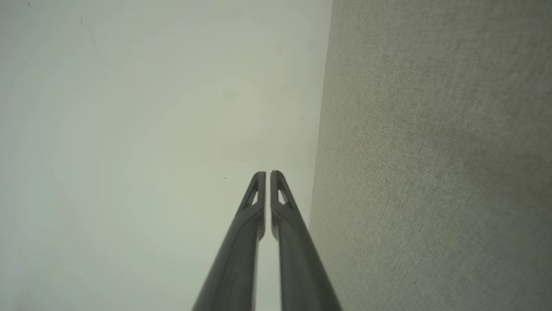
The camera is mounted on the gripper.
The spot at pixel (x=500, y=240) — depth?
A: 2.1 in
B: 4.3 in
B
